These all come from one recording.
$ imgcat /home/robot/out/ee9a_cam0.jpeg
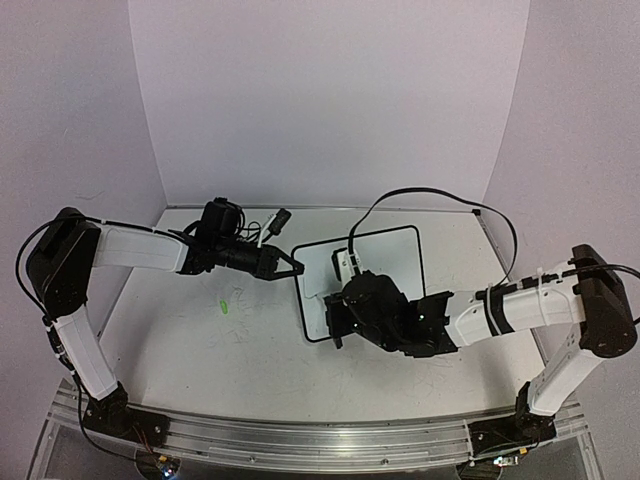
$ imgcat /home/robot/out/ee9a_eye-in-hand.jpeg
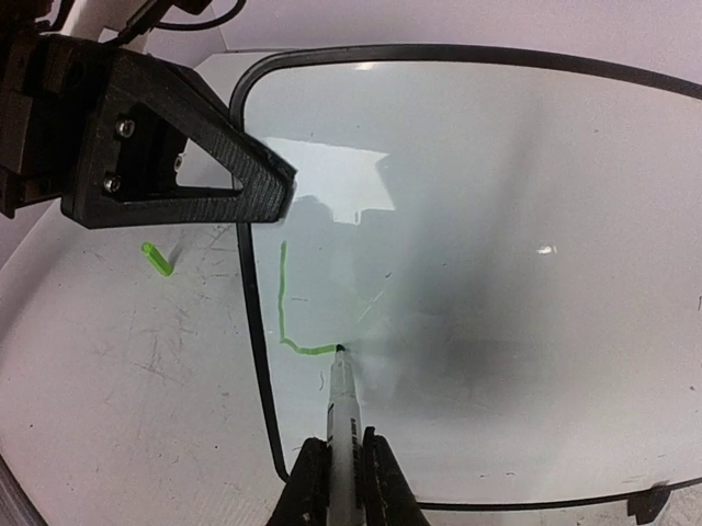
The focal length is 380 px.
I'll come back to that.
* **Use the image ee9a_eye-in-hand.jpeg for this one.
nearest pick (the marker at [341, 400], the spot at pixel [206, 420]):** The marker at [341, 400]
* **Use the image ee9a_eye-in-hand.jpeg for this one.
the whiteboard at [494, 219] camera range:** 4.5 inches
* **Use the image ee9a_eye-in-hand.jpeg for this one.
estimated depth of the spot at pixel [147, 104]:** 4.2 inches
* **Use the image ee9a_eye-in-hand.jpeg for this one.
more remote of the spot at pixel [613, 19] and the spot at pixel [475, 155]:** The spot at pixel [613, 19]
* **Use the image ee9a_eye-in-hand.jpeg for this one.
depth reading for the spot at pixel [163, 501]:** 8.4 inches
